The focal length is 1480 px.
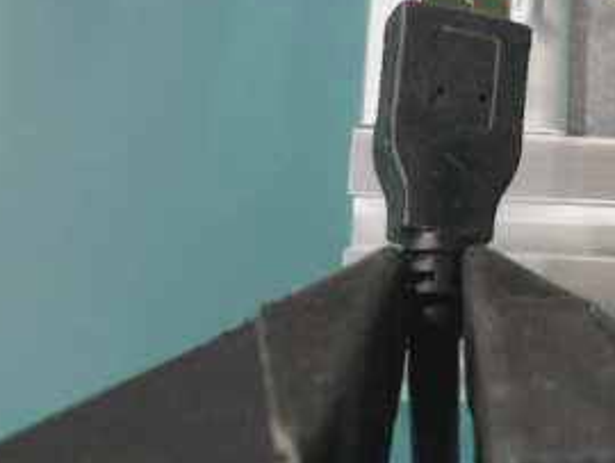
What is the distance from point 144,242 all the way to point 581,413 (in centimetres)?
15.3

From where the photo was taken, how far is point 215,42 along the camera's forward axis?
0.251 meters

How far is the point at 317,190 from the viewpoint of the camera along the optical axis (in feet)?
0.780

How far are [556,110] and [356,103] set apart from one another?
0.136ft

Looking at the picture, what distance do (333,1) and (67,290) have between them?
0.066 metres

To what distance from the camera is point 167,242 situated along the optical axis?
23.7 cm

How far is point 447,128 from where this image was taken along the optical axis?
0.162m

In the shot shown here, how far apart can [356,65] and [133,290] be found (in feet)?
0.171

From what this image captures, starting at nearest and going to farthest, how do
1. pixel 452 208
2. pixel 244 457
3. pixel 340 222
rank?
pixel 244 457 < pixel 452 208 < pixel 340 222

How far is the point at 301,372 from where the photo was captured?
0.103m

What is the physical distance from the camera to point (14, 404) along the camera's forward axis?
0.751 feet

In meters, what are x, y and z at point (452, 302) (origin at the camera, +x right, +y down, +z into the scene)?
(0.016, 0.008, 0.159)

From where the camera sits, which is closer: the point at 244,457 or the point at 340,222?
the point at 244,457

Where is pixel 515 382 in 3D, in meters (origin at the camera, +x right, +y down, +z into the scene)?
(0.014, 0.010, 0.099)

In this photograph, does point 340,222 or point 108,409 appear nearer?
point 108,409

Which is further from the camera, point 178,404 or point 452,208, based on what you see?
point 452,208

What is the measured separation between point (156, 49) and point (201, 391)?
159 millimetres

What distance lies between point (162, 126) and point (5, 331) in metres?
0.041

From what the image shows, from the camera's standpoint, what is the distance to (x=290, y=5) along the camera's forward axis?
9.92 inches

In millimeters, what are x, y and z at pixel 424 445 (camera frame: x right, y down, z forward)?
(12, 23, 157)

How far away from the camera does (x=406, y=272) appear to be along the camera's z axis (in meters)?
0.158

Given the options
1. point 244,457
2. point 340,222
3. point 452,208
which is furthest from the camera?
point 340,222

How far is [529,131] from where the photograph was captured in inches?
8.34
